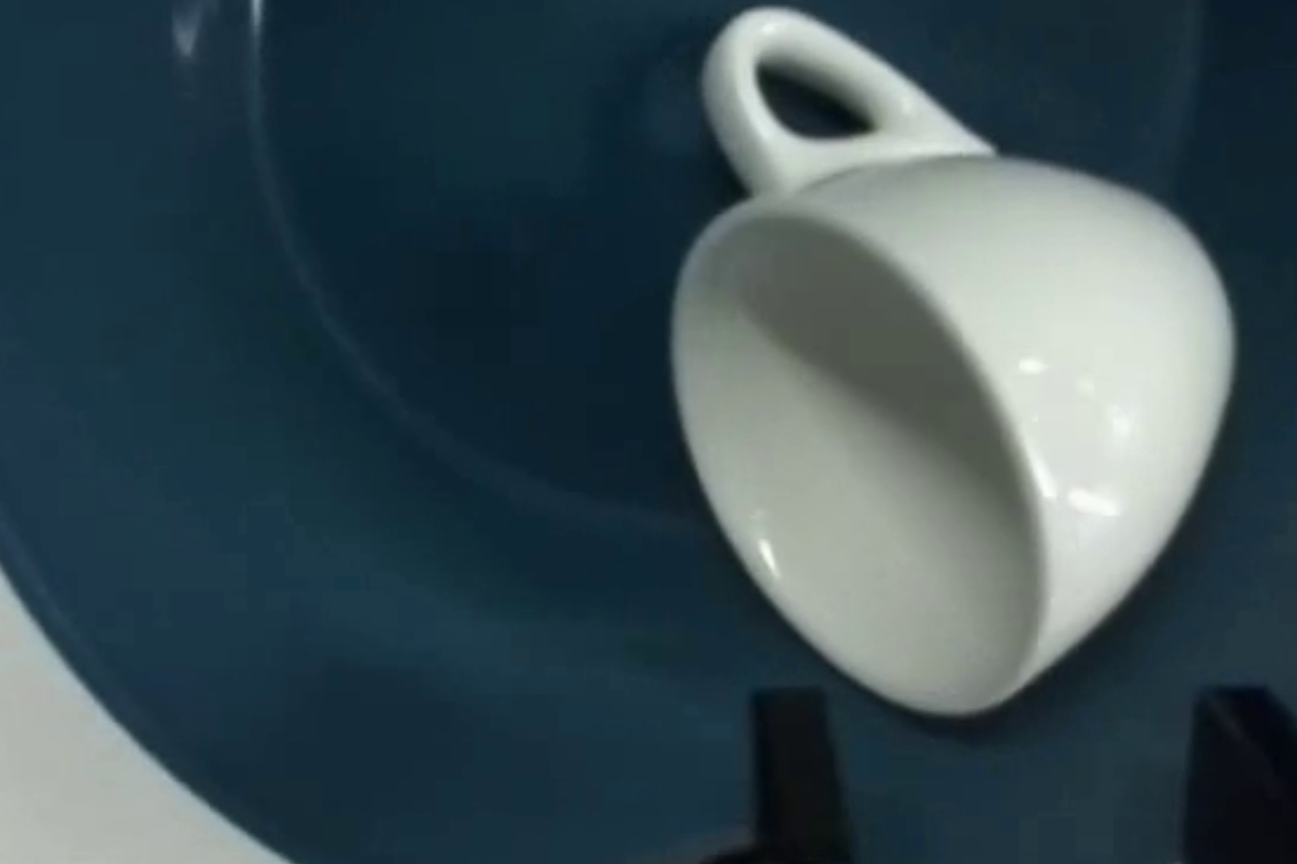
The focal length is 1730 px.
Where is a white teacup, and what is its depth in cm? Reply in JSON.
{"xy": [954, 316], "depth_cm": 17.8}
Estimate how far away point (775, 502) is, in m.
0.212
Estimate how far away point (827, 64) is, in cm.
20.6
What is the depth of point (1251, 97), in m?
0.221
